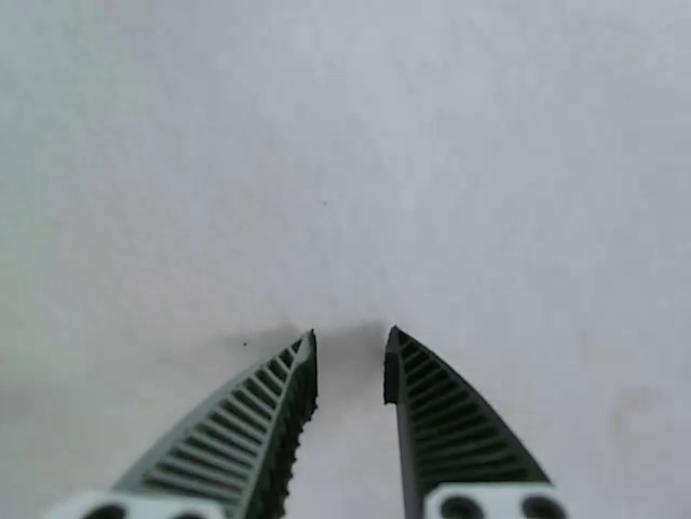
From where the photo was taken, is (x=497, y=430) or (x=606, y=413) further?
(x=606, y=413)

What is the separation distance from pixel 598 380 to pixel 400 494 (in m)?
0.060

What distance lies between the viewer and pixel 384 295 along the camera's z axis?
4.85 inches

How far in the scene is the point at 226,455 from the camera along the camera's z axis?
0.085m

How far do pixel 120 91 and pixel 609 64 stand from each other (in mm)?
120

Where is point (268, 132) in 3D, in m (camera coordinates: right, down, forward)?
(-0.019, -0.031, 0.118)

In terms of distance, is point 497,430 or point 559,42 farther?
point 559,42

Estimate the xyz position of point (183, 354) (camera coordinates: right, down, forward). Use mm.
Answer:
(-40, 23, 121)

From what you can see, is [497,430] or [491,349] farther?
[491,349]

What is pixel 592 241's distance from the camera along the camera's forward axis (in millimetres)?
126

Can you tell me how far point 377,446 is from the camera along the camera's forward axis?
0.126 metres

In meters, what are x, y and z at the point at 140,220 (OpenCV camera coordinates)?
(-0.049, -0.010, 0.117)

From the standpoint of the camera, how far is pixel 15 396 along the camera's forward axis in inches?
4.67

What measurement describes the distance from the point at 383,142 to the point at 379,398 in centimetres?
6.5

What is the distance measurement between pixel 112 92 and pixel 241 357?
0.070 m

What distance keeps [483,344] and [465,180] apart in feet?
0.139

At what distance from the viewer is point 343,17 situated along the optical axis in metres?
0.117

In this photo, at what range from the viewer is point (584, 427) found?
13.0 cm

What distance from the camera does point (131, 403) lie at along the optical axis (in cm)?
12.1

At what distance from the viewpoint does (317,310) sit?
0.122 metres

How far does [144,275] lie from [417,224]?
68mm
